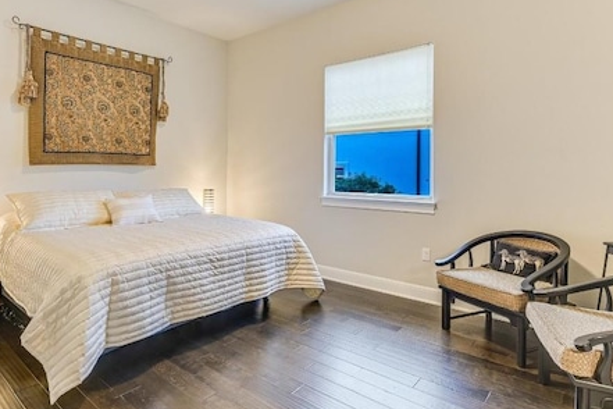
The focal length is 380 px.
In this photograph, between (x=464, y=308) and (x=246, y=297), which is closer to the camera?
(x=246, y=297)

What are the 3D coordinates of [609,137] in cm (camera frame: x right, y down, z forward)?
(200, -47, 275)

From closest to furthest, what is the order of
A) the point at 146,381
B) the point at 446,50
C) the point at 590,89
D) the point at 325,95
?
the point at 146,381
the point at 590,89
the point at 446,50
the point at 325,95

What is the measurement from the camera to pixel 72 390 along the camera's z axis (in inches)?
78.0

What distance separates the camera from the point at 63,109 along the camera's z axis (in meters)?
3.26

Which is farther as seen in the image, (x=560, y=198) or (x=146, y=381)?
(x=560, y=198)

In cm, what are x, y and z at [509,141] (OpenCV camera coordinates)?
(155, -51, 310)

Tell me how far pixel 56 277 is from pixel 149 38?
9.82 feet

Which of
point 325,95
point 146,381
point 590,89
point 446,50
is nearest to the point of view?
point 146,381

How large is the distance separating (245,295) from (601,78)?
2884 millimetres

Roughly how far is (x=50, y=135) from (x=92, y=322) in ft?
7.18

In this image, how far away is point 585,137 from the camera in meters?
2.82

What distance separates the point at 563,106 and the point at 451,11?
1.17 m

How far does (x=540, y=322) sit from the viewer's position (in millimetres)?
2120

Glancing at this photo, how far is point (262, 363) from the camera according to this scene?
2.38 metres

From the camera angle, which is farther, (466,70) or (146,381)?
(466,70)

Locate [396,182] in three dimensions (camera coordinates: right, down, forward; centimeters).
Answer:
(85, -23, 378)

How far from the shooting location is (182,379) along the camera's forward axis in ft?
7.12

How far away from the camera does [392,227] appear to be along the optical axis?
3.71 m

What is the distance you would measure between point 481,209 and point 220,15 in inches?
129

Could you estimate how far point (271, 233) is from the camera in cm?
316

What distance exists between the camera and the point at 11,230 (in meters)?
2.67

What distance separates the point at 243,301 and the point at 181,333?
49cm
